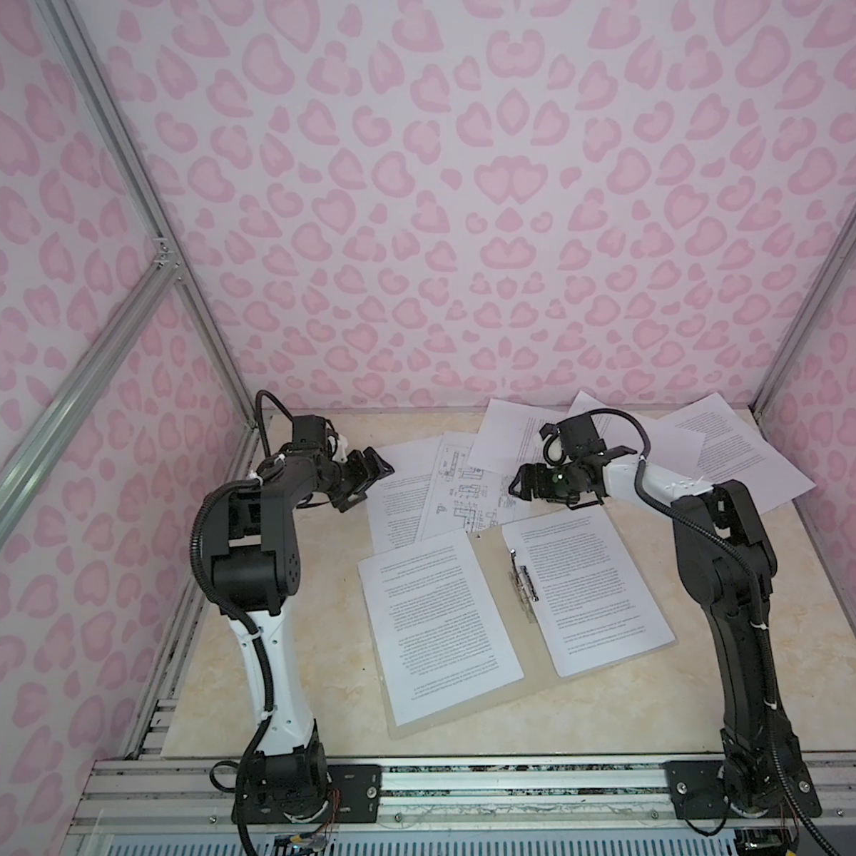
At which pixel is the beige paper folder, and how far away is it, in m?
(513, 603), 0.931 m
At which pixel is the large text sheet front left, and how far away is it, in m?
(442, 643), 0.887 m
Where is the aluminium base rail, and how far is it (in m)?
(484, 804), 0.744 m
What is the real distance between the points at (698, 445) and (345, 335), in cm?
79.2
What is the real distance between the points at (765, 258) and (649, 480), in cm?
57.7
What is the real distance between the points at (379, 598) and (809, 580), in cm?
77.6
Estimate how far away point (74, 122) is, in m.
0.747
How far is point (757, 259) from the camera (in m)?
0.986
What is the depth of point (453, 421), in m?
1.218
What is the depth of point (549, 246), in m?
0.976
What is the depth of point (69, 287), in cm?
74.8
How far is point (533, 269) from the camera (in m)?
1.007
